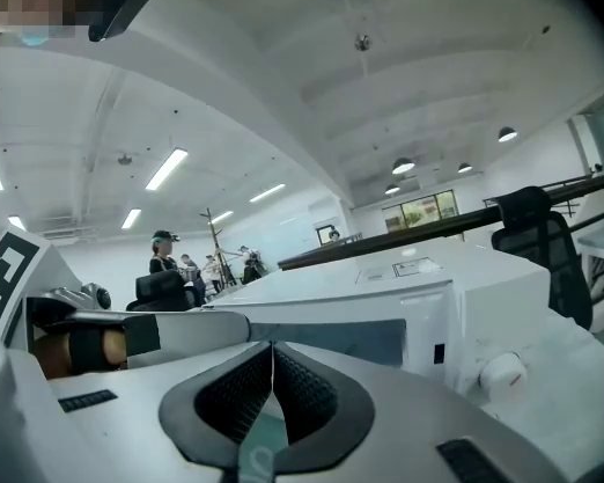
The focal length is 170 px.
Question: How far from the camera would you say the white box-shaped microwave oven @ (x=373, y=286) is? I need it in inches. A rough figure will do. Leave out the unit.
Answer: 6

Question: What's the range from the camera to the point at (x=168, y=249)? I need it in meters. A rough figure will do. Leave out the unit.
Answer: 1.16

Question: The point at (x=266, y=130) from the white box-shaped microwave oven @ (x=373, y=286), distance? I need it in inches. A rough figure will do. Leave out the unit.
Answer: 68

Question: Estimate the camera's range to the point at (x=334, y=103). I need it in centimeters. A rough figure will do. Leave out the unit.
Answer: 273

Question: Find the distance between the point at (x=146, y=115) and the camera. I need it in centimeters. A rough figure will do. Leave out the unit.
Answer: 168

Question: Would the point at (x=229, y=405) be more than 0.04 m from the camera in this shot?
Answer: Yep.

